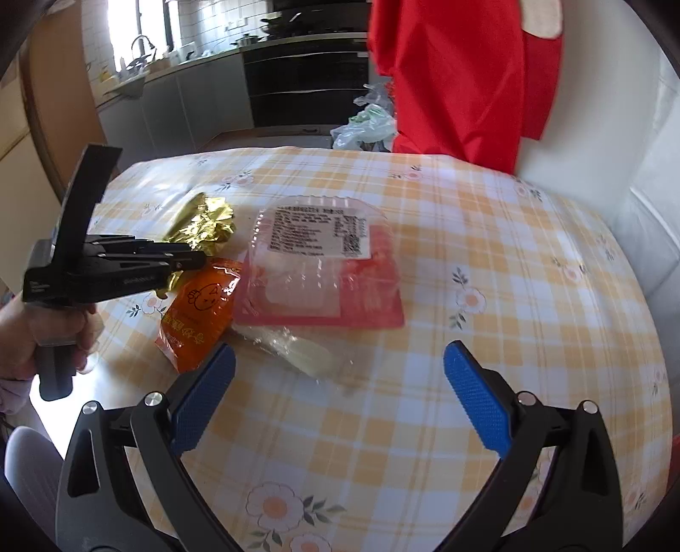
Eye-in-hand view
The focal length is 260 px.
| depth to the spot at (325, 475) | 131 millimetres |
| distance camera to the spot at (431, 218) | 291 millimetres |
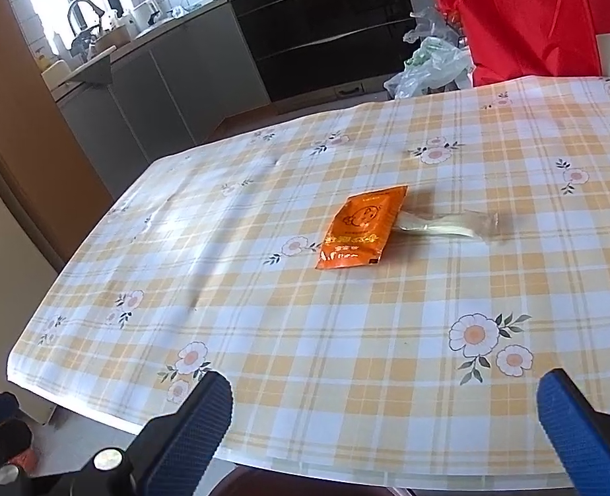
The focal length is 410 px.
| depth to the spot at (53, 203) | 1207 millimetres |
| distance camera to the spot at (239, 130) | 2206 millimetres |
